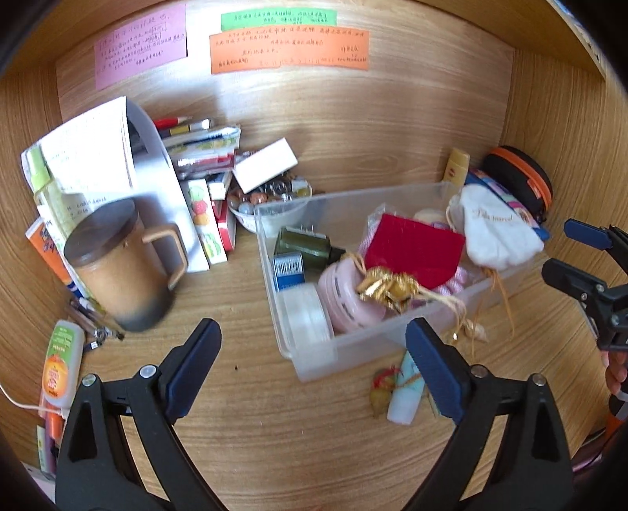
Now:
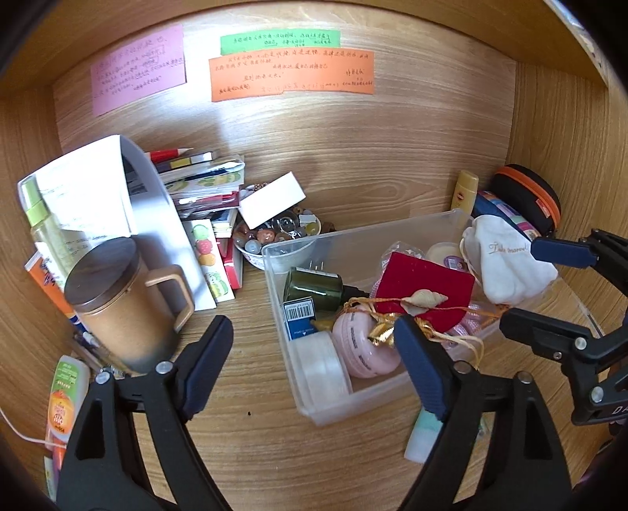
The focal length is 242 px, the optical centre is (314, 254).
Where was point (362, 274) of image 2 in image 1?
[349, 237]
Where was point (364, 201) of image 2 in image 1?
[356, 172]
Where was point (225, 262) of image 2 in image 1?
[218, 223]
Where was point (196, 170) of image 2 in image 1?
[194, 136]
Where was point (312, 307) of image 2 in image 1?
[300, 263]
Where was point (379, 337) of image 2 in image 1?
[365, 291]
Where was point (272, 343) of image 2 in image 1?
[261, 300]
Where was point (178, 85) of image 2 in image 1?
[179, 58]
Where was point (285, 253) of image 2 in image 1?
[277, 215]
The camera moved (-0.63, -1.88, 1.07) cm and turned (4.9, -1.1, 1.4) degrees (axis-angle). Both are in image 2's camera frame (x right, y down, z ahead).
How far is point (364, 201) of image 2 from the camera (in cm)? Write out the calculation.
In image 1: (356, 172)
Lens distortion: small
Without the rotation = (356, 172) rotated by (-4.9, 1.1, -1.4) degrees = (358, 193)
Disparity in y = 193 - 201 = -8 px, too small to triangulate
Estimated depth ≈ 35.7 cm
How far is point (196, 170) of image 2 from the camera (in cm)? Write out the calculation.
In image 1: (194, 136)
Lens distortion: too large to triangulate
Estimated depth ≈ 21.6 cm
